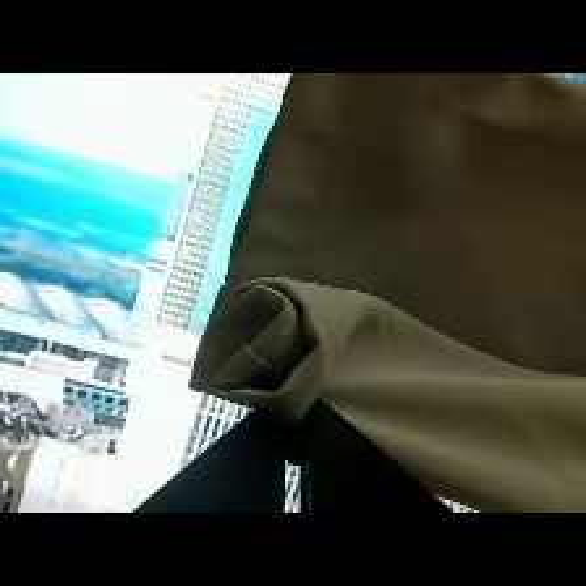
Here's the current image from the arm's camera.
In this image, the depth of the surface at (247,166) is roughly 22.3 centimetres.
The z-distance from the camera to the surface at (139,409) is 23.3 centimetres.
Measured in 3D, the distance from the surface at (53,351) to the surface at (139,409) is 3.8 centimetres.
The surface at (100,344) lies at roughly 23.0 centimetres from the camera.
